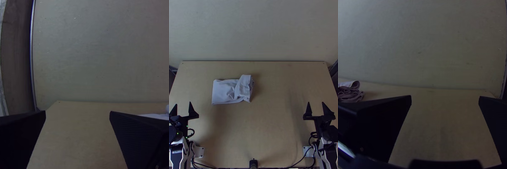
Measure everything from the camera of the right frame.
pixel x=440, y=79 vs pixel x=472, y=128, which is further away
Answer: Pixel x=440, y=79.
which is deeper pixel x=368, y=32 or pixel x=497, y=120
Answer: Pixel x=368, y=32.
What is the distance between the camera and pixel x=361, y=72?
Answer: Approx. 66.9 cm.
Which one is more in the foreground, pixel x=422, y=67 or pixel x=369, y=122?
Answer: Pixel x=369, y=122.
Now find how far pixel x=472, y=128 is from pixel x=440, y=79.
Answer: Approx. 34.3 cm.
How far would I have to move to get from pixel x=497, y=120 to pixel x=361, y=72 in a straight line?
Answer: Approx. 78.4 cm.
